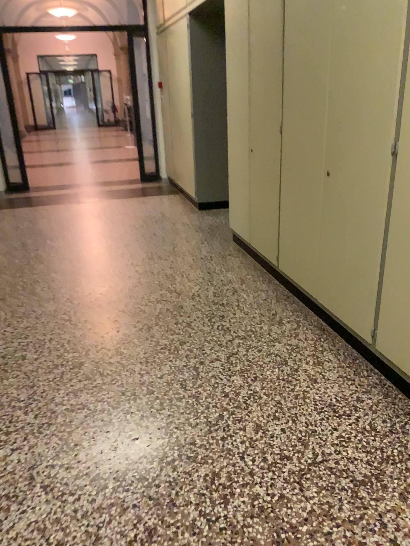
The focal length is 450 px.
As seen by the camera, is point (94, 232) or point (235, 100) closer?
point (235, 100)

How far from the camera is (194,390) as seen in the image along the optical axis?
7.66ft

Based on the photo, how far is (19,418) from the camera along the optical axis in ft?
7.15

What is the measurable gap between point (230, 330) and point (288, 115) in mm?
1436

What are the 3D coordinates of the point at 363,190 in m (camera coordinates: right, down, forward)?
(0.78, -0.38, 2.24)

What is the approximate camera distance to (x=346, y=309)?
2580 mm

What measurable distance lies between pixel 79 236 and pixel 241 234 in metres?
1.79

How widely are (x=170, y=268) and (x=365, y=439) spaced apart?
2313mm

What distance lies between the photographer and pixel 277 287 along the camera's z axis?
343 centimetres

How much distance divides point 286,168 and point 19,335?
208 cm

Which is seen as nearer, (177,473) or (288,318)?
(177,473)

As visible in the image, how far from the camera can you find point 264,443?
6.42 feet

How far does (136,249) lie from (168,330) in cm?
165

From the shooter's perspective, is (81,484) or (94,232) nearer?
(81,484)

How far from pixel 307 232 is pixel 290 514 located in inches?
67.2

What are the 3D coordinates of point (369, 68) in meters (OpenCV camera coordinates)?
(0.75, -0.90, 2.06)

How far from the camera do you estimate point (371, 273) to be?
2.26m

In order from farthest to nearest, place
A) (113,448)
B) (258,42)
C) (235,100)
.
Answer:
(235,100) → (258,42) → (113,448)

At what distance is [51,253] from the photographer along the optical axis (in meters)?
4.38

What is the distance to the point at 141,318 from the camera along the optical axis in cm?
310

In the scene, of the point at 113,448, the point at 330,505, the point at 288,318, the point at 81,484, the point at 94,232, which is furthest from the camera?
the point at 94,232

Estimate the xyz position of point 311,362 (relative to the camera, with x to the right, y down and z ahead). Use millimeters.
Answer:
(592, 526, 2496)

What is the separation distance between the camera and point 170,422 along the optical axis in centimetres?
212
